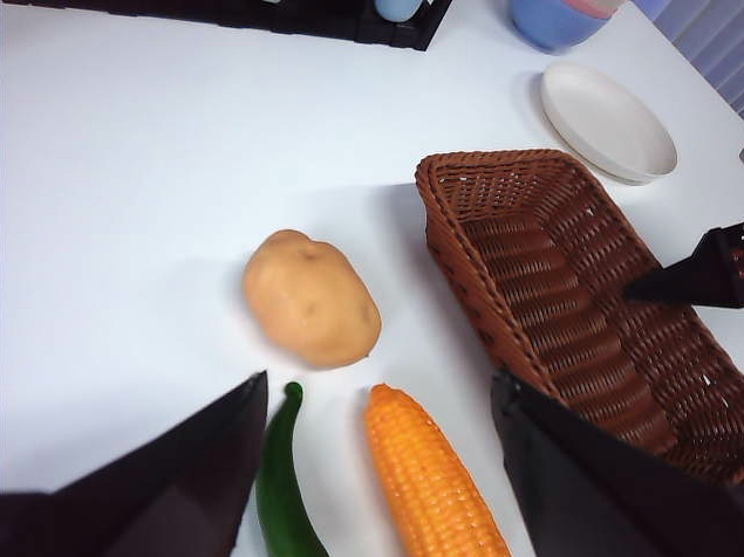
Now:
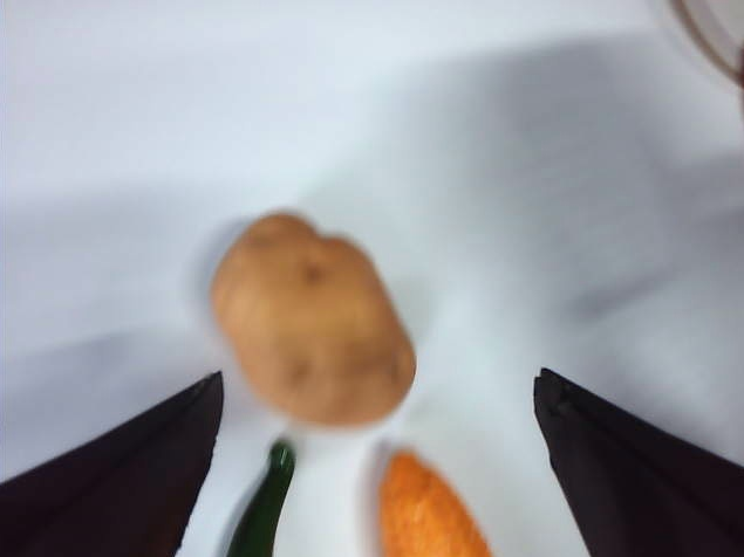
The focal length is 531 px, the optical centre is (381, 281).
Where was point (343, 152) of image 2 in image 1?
[321, 212]
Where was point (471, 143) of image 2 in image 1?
[409, 207]
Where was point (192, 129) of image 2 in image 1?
[220, 198]
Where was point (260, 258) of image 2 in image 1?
[276, 248]
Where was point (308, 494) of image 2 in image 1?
[313, 427]
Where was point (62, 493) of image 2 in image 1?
on the gripper
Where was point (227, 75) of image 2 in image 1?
[241, 167]
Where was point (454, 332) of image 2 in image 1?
[409, 325]
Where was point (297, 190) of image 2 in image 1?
hidden
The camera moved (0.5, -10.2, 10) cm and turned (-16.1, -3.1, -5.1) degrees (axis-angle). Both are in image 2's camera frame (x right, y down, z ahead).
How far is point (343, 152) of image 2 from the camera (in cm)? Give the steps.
Same point in image 1: (321, 212)
Lens distortion: small
Corrected for the turn = (321, 212) rotated by (16.1, 3.1, 5.1) degrees = (360, 47)
Disparity in y = 47 - 152 = -105 px
Pixels from centre = 47 - 281 = -234 px
Depth = (focal length · move down - pixels from centre · move ahead) / disparity = (531 · (-10.2) - (-234) · 10) / (-105) = (-5416.2 - (-2340)) / (-105) = -3076.2 / (-105) = 29.3 cm
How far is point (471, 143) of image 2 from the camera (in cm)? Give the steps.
Same point in image 1: (409, 207)
Lens distortion: small
Corrected for the turn = (409, 207) rotated by (16.1, 3.1, 5.1) degrees = (456, 48)
Disparity in y = 48 - 143 = -95 px
Pixels from centre = 48 - 281 = -233 px
Depth = (focal length · move down - pixels from centre · move ahead) / disparity = (531 · (-10.2) - (-233) · 10) / (-95) = (-5416.2 - (-2330)) / (-95) = -3086.2 / (-95) = 32.5 cm
